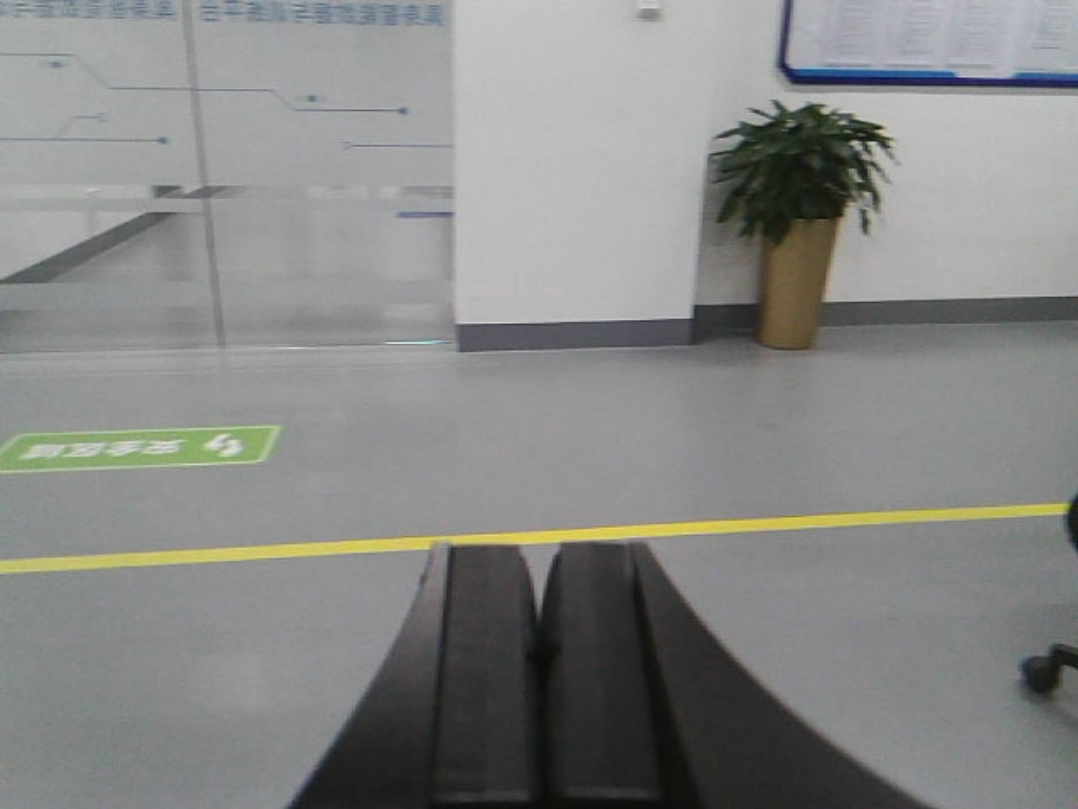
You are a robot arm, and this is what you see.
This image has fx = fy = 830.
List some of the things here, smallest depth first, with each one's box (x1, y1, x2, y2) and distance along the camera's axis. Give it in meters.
- black office chair: [1021, 497, 1078, 694]; 1.458 m
- potted green plant: [711, 101, 894, 349]; 3.030 m
- blue framed notice board: [780, 0, 1078, 88]; 3.322 m

